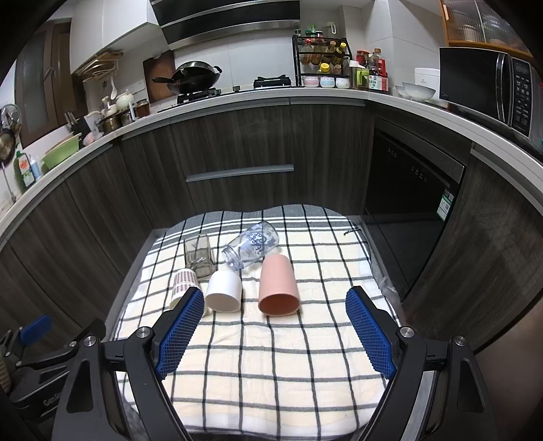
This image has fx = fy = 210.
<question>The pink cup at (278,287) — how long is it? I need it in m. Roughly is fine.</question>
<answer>0.12</answer>
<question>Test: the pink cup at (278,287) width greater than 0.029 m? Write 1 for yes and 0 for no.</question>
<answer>1</answer>
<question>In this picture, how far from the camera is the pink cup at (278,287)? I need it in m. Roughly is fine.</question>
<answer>0.34</answer>
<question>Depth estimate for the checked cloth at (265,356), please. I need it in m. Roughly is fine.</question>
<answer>0.31</answer>
